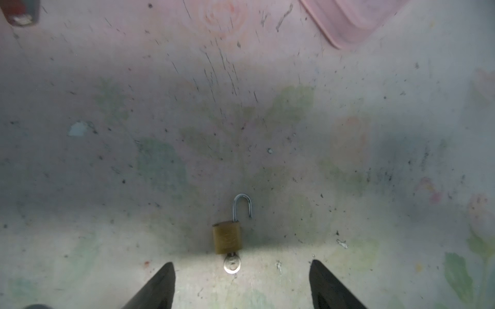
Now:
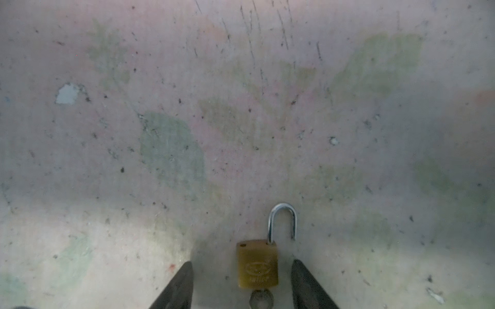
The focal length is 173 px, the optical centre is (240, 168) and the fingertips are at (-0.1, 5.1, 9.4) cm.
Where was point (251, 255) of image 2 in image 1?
[222, 230]
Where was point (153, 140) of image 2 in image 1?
[147, 158]
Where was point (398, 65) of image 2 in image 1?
[302, 103]
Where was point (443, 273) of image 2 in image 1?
[344, 228]
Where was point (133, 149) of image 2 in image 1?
[132, 166]
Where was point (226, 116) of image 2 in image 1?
[199, 138]
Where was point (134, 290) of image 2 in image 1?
[135, 274]
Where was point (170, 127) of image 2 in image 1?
[159, 148]
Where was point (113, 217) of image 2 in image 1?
[116, 218]
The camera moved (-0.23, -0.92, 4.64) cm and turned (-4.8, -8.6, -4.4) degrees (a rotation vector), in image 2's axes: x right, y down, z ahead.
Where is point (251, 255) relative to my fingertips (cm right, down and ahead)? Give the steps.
Match in image 1: (222, 230)
Lens distortion: small
Corrected for the turn = (222, 230) rotated by (4.8, 8.6, 4.4) degrees = (244, 213)
Shift in y = 213 - 255 = -42 px
Pixels from centre = 213 - 168 = 45 px
Depth = (focal length * move down - pixels from centre * move ahead) / shift = (173 * (-0.92) - 45 * 4.64) / (-42) = (-159.16 - 208.8) / (-42) = -367.96 / (-42) = 8.8 cm
Right of the camera ~ 0.6 cm
Down from the camera ~ 4.1 cm
Offset = (right, down, depth) - fingertips = (0.6, 4.1, 8.8) - (-0.1, 5.1, 9.4) = (0.7, -1.0, -0.6) cm
Between the fingers? maybe
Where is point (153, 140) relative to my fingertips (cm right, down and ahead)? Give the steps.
Match in image 1: (147, 158)
Lens distortion: small
Corrected for the turn = (147, 158) rotated by (4.8, 8.6, 4.4) degrees = (179, 139)
Shift in x = 179 - 153 = 26 px
Pixels from centre = 179 - 240 = -61 px
Depth = (focal length * move right - pixels from centre * move ahead) / shift = (173 * (-0.23) - (-61) * 4.64) / 26 = (-39.79 - (-283.04)) / 26 = 243.25 / 26 = 9.4 cm
Right of the camera = (x - centre x) * depth / focal length = (153 - 240) * 9.4 / 173 = -4.7 cm
Down from the camera = (y - centre y) * depth / focal length = (140 - 168) * 9.4 / 173 = -1.5 cm
Offset = (right, down, depth) - fingertips = (-4.7, -1.5, 9.4) - (-0.1, 5.1, 9.4) = (-4.6, -6.6, 0.0) cm
Between the fingers? no
